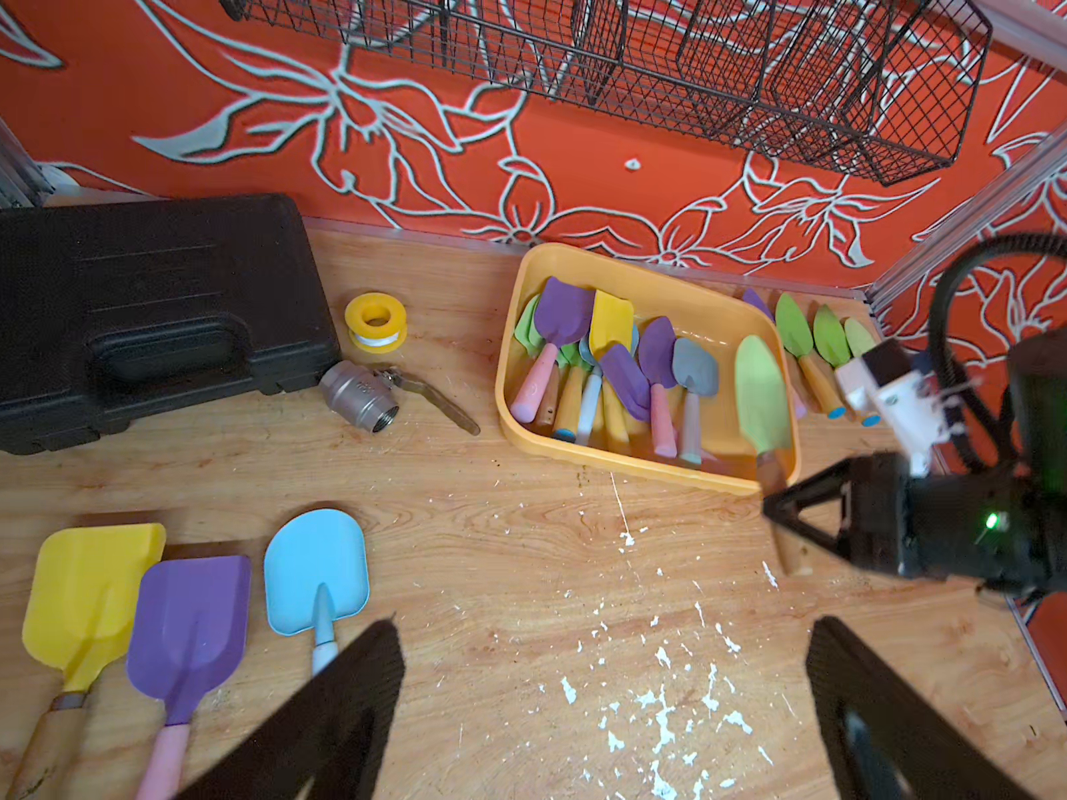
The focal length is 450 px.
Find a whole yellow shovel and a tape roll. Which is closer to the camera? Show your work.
Whole yellow shovel: at (94, 562), depth ≈ 32.5 cm
Tape roll: at (374, 307), depth ≈ 47.9 cm
Depths: 32.5 < 47.9
Answer: whole yellow shovel
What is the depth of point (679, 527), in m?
0.51
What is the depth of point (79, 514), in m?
0.35
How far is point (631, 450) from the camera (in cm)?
51.4
